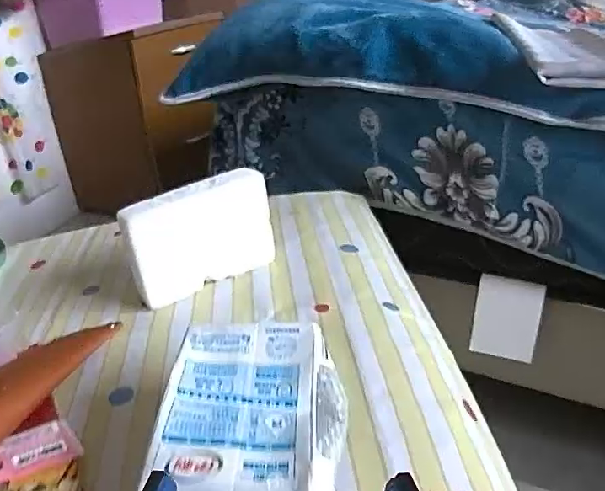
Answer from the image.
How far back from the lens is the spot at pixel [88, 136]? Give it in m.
1.502 m, roughly.

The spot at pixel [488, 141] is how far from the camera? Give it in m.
About 0.488 m.

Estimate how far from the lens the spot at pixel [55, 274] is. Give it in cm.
Looks like 40.0 cm.

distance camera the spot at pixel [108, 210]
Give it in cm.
Its depth is about 161.2 cm.

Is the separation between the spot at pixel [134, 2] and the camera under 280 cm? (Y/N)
Y

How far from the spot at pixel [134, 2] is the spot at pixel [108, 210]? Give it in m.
About 0.674 m, straight-line.

